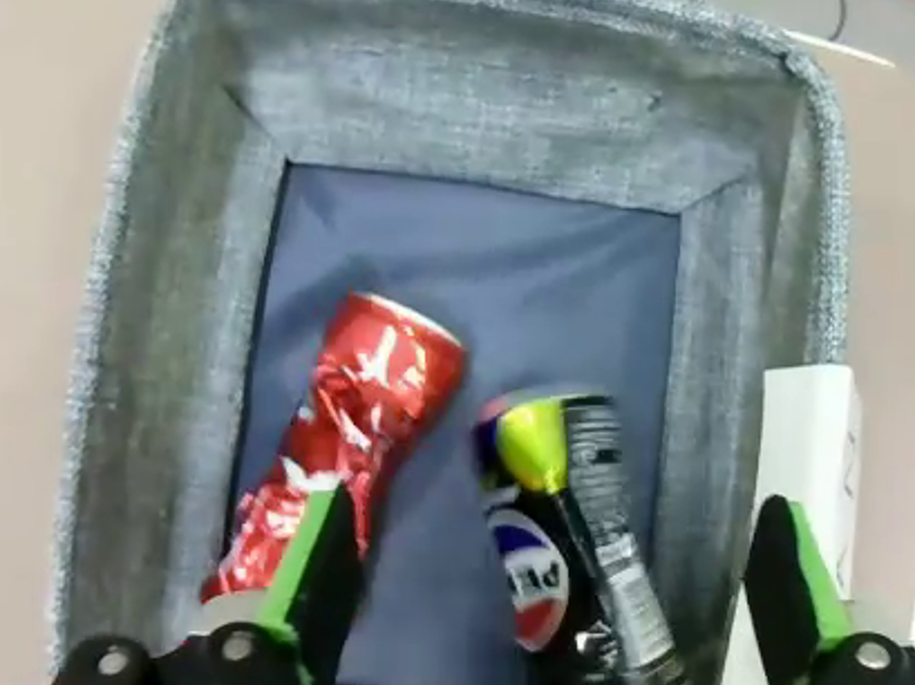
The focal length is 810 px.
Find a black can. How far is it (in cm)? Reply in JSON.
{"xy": [576, 554], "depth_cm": 25.4}
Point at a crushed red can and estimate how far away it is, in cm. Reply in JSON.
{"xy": [343, 439], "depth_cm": 26.1}
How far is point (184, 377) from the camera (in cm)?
29.0
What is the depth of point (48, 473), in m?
0.308
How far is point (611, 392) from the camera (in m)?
0.312
